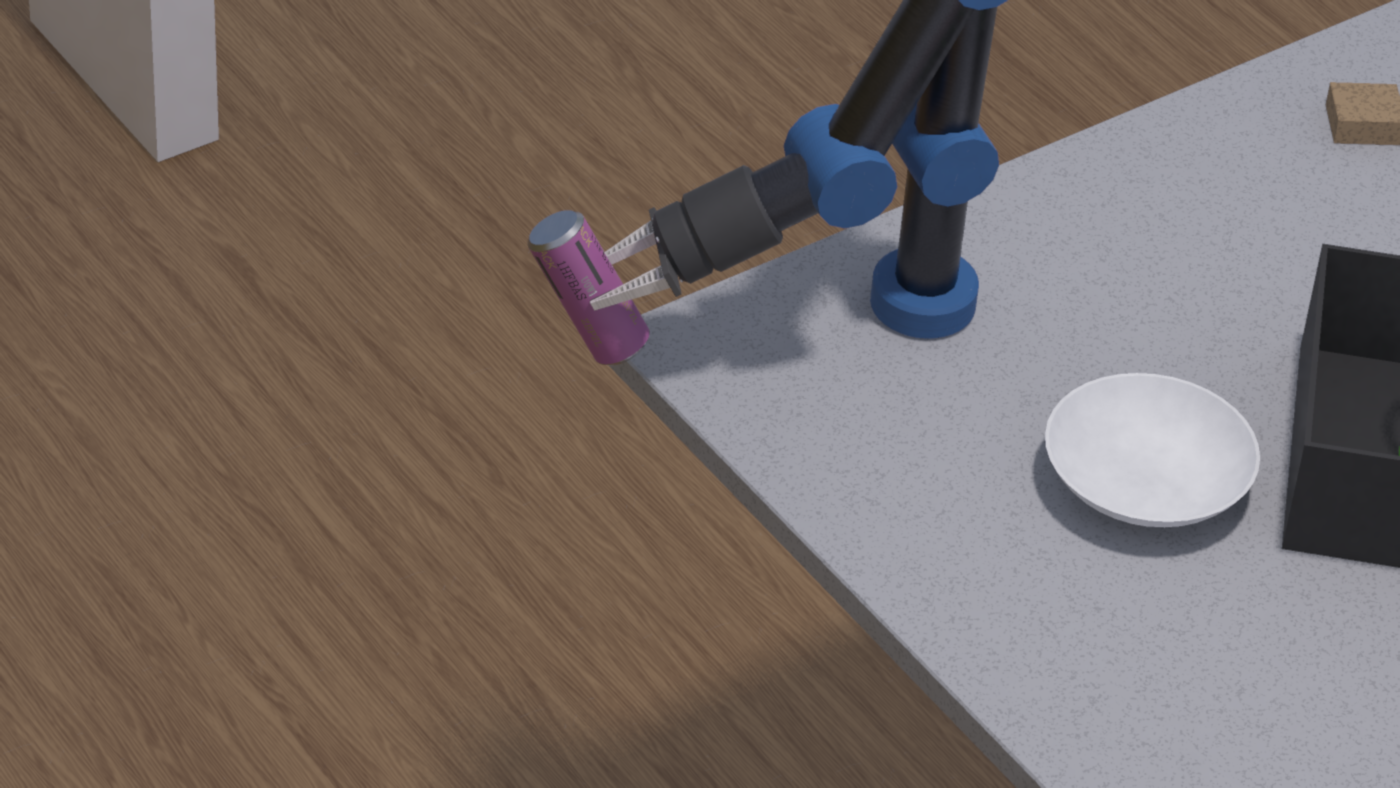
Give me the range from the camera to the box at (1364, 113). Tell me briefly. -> The box at (1364, 113) is at a depth of 3.74 m.
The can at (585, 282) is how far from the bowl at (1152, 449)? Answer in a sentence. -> The distance from the bowl at (1152, 449) to the can at (585, 282) is 0.51 m.
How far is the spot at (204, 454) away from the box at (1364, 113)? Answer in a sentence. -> A straight line from the spot at (204, 454) to the box at (1364, 113) would be 1.58 m long.
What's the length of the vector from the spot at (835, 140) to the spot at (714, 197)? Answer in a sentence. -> The spot at (835, 140) and the spot at (714, 197) are 0.11 m apart.
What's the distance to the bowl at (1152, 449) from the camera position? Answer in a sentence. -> The bowl at (1152, 449) has a depth from the camera of 3.43 m.
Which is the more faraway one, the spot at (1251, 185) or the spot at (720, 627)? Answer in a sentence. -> Out of the spot at (1251, 185) and the spot at (720, 627), the one further from the camera is the spot at (720, 627).
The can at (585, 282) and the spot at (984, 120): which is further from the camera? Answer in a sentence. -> In terms of distance to the camera, between the can at (585, 282) and the spot at (984, 120) the larger belongs to the spot at (984, 120).
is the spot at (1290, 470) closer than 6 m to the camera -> Yes.
